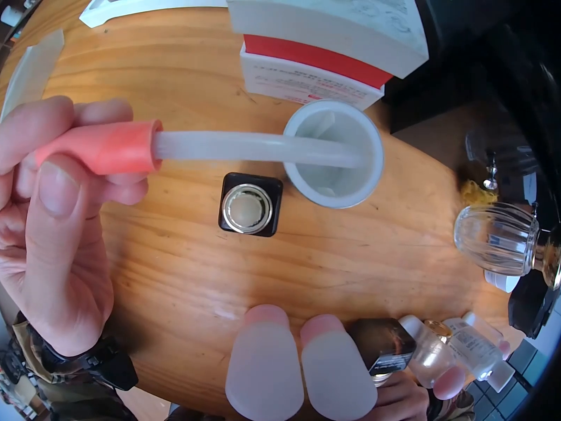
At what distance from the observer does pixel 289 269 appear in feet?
0.452

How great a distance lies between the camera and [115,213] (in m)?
0.122

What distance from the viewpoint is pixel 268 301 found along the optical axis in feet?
0.459

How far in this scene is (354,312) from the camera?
146mm

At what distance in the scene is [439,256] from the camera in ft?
0.484

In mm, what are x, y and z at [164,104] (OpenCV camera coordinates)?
(-78, -75, 120)

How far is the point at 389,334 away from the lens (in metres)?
0.120

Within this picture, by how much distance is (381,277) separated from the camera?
0.144 m

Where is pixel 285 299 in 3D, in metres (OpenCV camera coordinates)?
(0.004, 0.062, 0.141)

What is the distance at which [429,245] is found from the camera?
0.145 meters

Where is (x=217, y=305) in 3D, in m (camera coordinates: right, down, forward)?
(-0.043, 0.068, 0.137)

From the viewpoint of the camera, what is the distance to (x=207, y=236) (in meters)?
0.132
